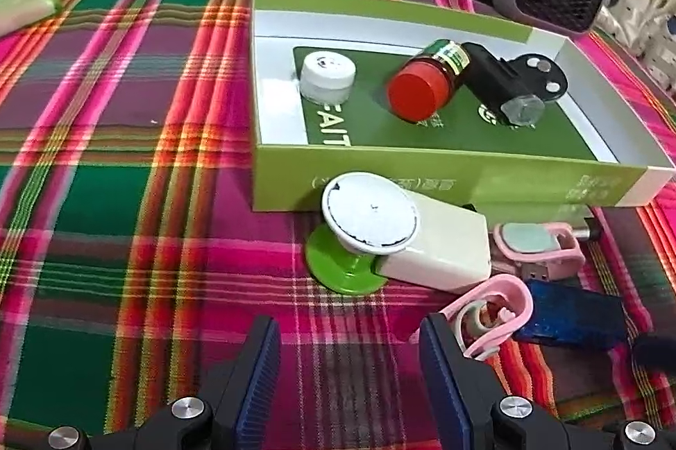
The blue block at column 574, row 313 is fixed in place; which horizontal direction should the green box tray at column 438, row 178 be shifted to reach it?
Answer:
right
To reach the green box tray at column 438, row 178, does the small white jar need to go left or right, judging by the image?
Answer:
right
For the blue block at column 574, row 313 to end up at the red-capped bottle, does it shift right or left?
Answer:
left
Toward the green box tray at column 438, row 178, does the red-capped bottle need to move up or down in the image?
Answer:
down
In this photo, would you say the blue block at column 574, row 313 is down or up from the small white jar?
Answer:
down
Does the width of the small white jar fall short of 5 centimetres?
Answer:
Yes
